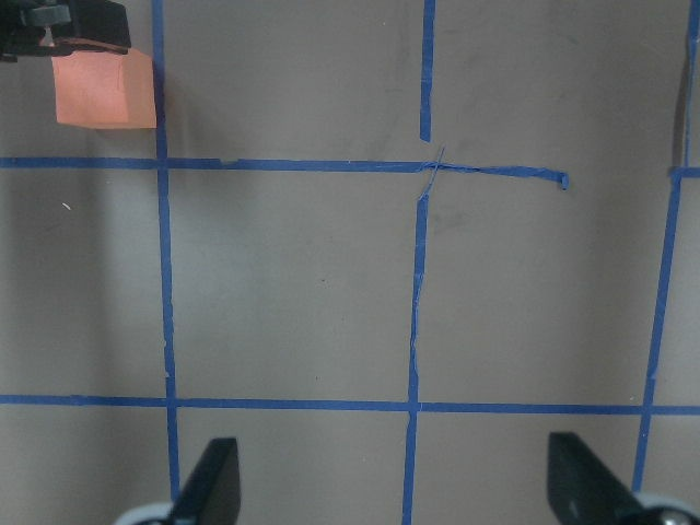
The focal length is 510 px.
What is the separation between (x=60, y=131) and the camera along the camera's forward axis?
1.527ft

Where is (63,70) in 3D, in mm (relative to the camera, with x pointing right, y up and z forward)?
(-228, 154, 401)

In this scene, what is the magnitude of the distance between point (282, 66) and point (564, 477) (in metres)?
0.41

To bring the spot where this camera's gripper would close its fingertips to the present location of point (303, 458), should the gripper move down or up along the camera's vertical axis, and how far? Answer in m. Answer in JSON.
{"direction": "down", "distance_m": 0.142}

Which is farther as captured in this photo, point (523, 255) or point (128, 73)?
point (523, 255)

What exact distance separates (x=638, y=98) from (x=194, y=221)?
42.3cm

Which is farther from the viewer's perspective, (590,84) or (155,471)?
(155,471)

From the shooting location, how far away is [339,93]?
45.9 centimetres

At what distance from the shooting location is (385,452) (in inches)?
20.48

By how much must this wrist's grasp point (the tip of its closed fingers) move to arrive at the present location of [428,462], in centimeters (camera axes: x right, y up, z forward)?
(6.7, -14.6, 36.2)

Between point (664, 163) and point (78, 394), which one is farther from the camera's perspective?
point (78, 394)

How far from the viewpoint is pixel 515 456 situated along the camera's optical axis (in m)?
0.52

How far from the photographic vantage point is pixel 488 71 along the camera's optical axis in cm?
45.5

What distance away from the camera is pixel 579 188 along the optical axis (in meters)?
0.47

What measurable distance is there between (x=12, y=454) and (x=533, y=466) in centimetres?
53.8

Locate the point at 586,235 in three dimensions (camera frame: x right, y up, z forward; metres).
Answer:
(0.223, 0.027, 0.481)

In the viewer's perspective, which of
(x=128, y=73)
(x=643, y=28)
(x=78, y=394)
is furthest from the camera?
(x=78, y=394)

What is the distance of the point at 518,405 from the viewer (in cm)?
51.2

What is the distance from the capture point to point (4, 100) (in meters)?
0.46

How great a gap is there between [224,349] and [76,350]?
0.15m

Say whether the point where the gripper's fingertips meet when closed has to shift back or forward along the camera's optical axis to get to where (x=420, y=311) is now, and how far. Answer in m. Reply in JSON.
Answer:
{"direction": "forward", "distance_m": 0.334}

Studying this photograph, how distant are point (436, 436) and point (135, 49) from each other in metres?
0.46

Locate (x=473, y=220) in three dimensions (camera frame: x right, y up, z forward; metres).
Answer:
(0.115, 0.041, 0.479)

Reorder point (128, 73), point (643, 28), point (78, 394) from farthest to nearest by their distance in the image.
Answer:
point (78, 394) → point (643, 28) → point (128, 73)

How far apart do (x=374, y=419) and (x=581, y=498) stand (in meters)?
0.40

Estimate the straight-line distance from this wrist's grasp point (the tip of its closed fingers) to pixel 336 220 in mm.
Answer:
334

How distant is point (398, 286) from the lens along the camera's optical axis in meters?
0.49
